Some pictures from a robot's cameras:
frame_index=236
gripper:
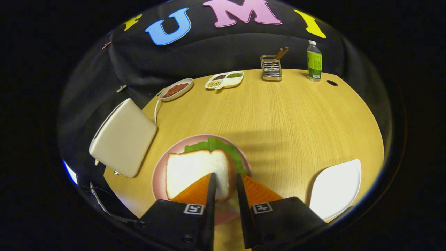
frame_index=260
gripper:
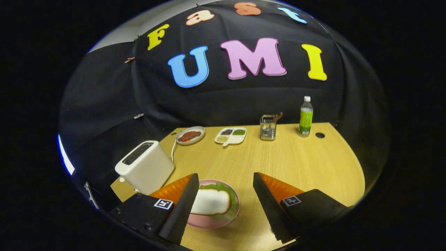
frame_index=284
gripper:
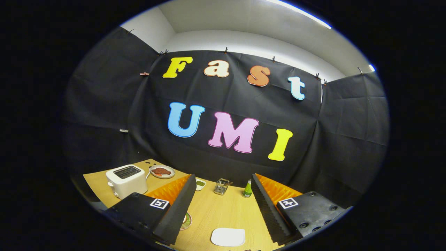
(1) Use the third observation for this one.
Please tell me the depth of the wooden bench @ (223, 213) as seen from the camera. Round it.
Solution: around 44 cm
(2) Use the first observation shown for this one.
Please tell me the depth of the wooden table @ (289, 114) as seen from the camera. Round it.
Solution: around 23 cm
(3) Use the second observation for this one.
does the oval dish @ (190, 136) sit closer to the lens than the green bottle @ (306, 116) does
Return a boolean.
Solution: false
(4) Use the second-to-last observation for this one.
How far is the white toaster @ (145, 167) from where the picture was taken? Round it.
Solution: around 28 cm
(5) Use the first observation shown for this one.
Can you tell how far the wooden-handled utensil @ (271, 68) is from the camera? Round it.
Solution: around 33 cm
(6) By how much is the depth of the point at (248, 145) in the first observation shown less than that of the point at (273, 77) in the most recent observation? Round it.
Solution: 65 cm
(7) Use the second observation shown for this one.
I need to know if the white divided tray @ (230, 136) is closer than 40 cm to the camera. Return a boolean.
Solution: false
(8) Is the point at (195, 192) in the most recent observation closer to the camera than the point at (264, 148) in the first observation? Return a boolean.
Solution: false
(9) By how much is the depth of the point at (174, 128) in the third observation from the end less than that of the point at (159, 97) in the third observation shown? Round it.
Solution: 63 cm
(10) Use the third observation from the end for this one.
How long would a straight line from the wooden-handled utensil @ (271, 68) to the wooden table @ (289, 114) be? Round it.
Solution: around 23 cm
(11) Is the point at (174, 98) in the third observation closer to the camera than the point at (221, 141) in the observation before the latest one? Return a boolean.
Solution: false
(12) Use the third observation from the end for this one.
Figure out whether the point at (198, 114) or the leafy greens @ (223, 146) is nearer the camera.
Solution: the leafy greens @ (223, 146)
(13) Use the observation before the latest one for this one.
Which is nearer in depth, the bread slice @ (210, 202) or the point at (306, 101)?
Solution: the bread slice @ (210, 202)
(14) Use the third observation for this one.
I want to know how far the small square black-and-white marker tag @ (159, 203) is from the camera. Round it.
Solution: around 6 cm
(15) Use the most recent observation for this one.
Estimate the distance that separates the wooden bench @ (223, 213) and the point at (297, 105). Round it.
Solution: around 104 cm
